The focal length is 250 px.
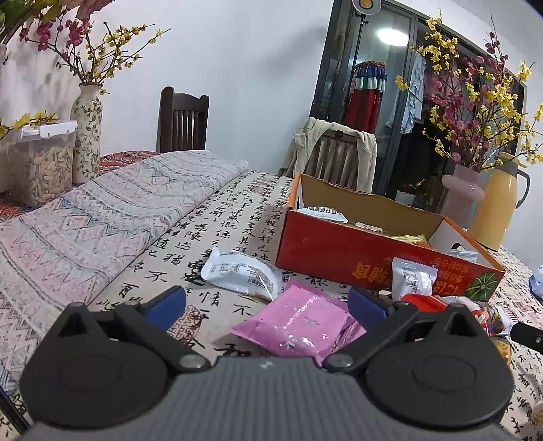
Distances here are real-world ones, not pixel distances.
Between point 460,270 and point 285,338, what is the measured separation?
23.7 centimetres

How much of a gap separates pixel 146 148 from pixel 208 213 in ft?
1.935

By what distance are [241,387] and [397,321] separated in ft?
0.196

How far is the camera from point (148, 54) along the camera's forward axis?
614mm

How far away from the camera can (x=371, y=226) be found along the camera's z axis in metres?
0.473

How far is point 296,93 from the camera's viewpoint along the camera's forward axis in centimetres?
180.3

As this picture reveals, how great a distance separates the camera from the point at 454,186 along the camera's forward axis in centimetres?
58.0

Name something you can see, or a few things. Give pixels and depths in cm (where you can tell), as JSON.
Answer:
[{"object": "pink packet", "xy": [299, 322], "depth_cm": 18.1}, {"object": "folded patterned cloth", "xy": [101, 217], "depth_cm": 28.8}, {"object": "white packet", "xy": [241, 273], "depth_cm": 23.1}, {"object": "open red cardboard box", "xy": [343, 249], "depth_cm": 25.9}, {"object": "flowered vase", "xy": [86, 132], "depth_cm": 35.7}, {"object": "clear jar", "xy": [40, 163]}]

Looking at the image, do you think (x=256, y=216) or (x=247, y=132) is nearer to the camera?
(x=256, y=216)

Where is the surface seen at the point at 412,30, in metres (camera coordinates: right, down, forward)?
(1.311, -1.766, 1.498)

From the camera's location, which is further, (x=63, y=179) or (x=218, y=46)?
(x=218, y=46)

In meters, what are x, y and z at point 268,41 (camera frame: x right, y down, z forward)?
(0.008, -1.393, 1.561)

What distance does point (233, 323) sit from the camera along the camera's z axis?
0.194 metres

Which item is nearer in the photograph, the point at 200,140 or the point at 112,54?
the point at 112,54

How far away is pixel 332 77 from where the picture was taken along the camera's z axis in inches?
71.88

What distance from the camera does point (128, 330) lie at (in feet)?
0.239

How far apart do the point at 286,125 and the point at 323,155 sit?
614 mm

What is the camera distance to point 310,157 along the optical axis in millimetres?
1429
